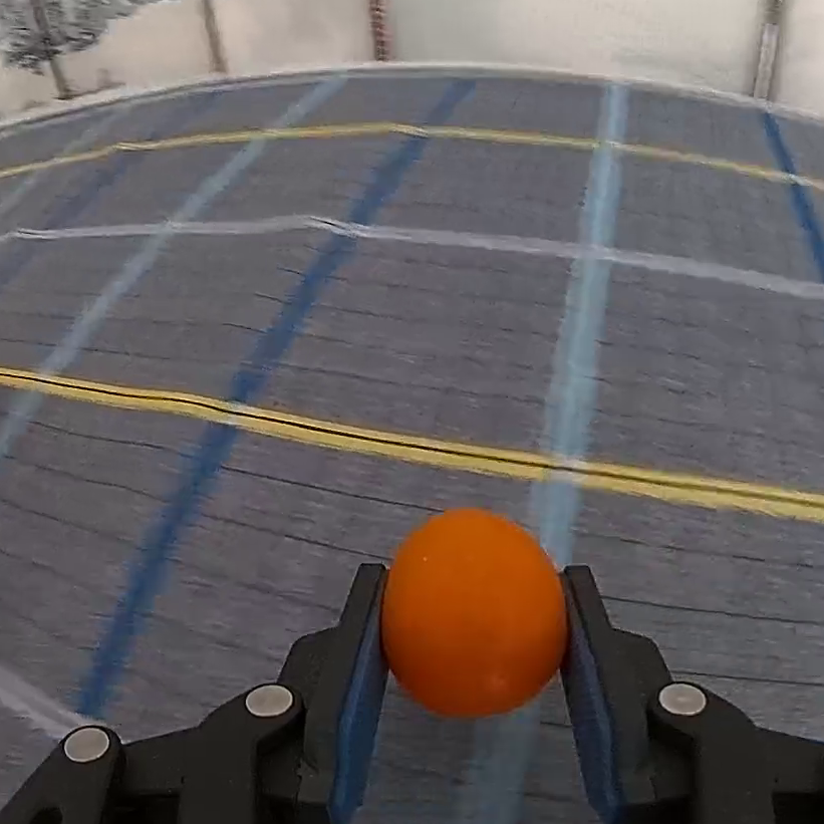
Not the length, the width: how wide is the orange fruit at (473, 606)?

0.03 m

